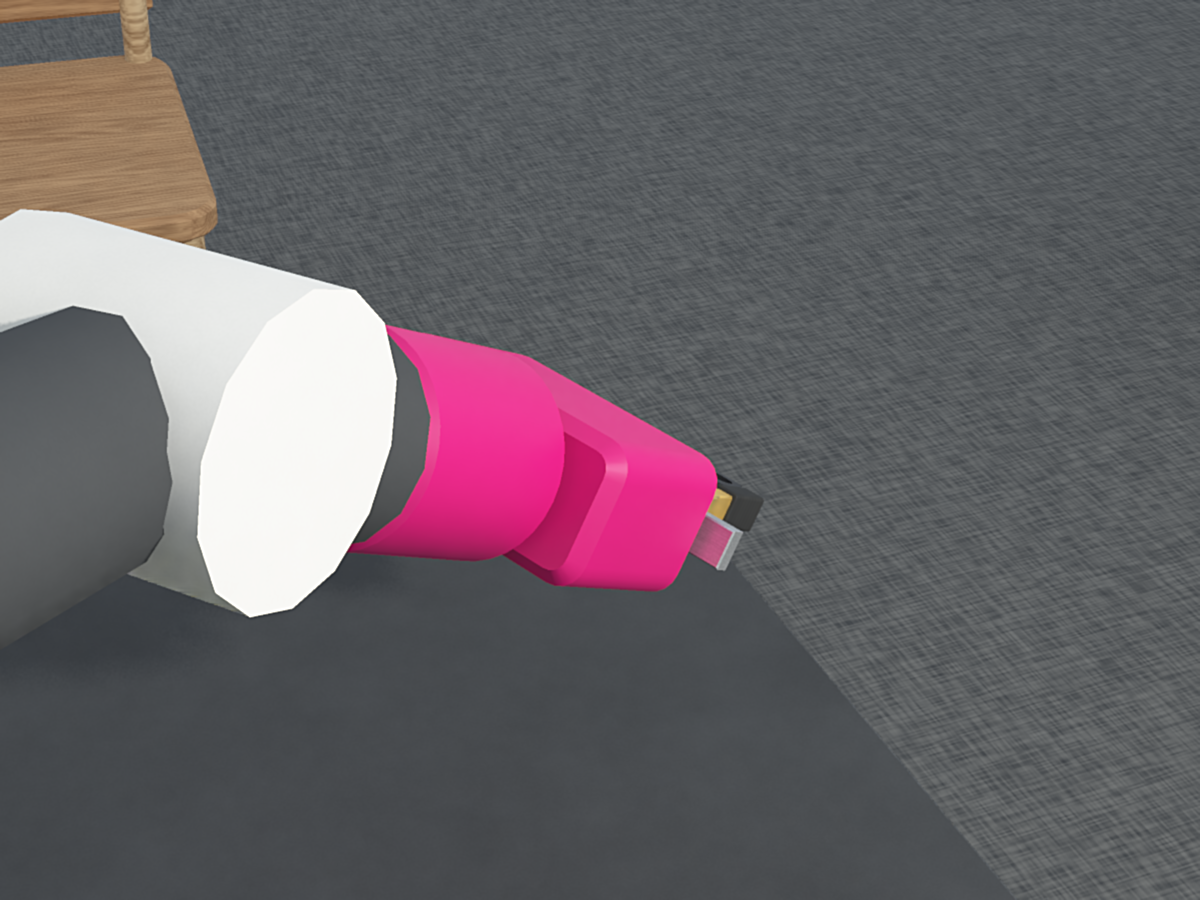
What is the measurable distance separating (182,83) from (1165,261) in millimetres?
1544

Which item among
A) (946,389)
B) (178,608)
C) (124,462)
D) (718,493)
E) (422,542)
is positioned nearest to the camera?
(124,462)

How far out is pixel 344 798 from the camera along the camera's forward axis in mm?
789

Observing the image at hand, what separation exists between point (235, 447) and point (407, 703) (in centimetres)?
37.1

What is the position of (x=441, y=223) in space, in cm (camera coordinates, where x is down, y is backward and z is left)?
(-31.4, -303.5, 22.0)

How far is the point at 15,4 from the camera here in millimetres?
2242

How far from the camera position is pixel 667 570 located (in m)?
0.66

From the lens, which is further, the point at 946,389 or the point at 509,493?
the point at 946,389

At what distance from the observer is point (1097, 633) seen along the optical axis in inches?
87.71

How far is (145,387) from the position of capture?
47.2 centimetres

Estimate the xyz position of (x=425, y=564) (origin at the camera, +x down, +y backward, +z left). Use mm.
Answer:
(48, -916, 73)

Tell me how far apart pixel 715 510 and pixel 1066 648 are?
5.099 feet

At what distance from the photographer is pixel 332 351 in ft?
1.65

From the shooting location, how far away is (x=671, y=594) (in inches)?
35.40

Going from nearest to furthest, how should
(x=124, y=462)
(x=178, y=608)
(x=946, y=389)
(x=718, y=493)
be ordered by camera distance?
(x=124, y=462) → (x=718, y=493) → (x=178, y=608) → (x=946, y=389)

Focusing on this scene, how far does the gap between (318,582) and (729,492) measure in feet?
0.77

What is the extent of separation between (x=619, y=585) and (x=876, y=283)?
2289mm

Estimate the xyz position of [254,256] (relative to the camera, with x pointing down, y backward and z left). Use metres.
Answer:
(-0.260, -2.942, 0.464)

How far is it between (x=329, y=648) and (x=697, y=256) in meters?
2.13

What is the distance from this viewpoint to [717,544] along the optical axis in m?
0.67

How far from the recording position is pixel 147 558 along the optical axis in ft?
1.60

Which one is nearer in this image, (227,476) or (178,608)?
(227,476)
